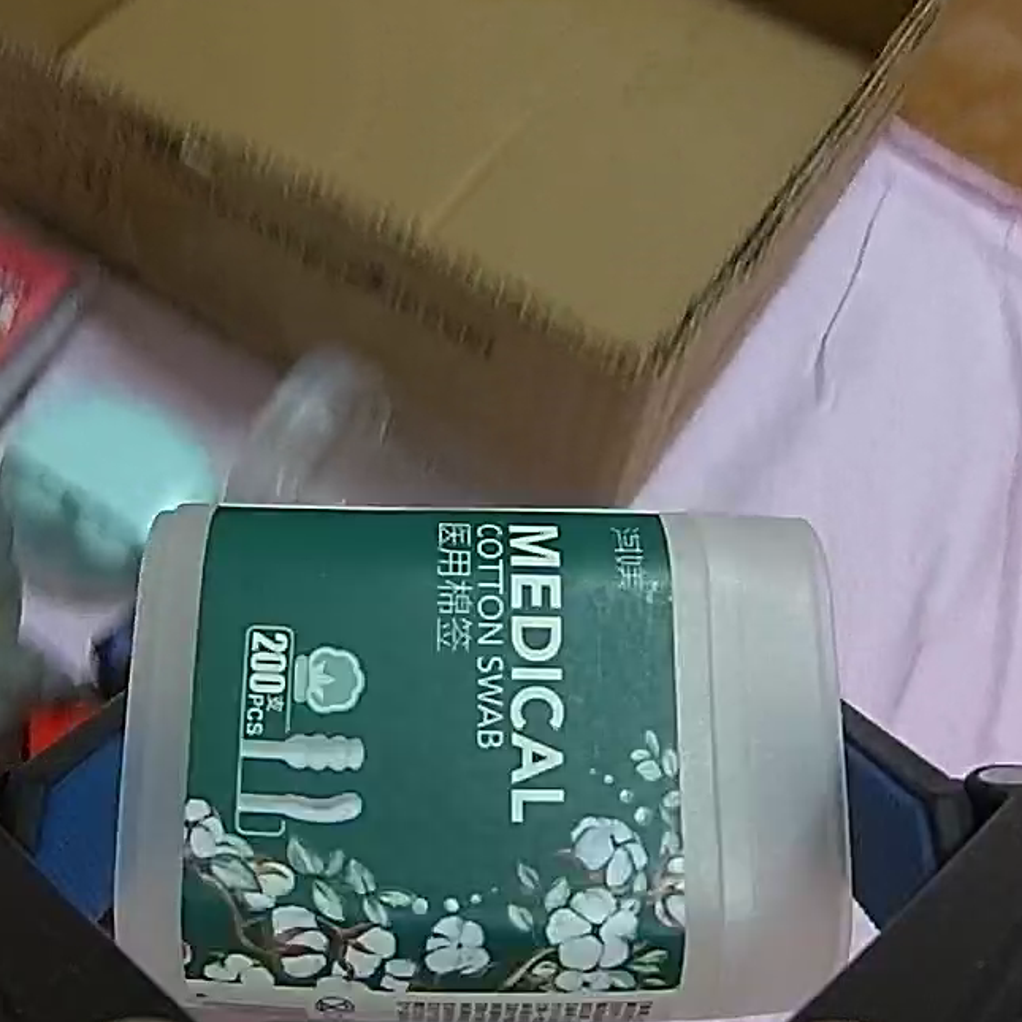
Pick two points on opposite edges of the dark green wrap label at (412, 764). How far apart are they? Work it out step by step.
True span ~ 4.9 cm
Opposite edges: (187, 763), (678, 767)
Span in the image = sqrt((678 - 187)**2 + (767 - 763)**2) = 491 px
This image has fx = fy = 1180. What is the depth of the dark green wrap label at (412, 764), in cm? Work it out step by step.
Distance = focal length * true span / span in the image = 1180 * 4.9 / 491 = 11.8 cm
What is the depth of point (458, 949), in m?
0.107
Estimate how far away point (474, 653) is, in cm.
11.9
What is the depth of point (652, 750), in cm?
11.6
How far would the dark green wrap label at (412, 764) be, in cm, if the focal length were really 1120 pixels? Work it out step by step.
Distance = focal length * true span / span in the image = 1120 * 4.9 / 491 = 11.2 cm
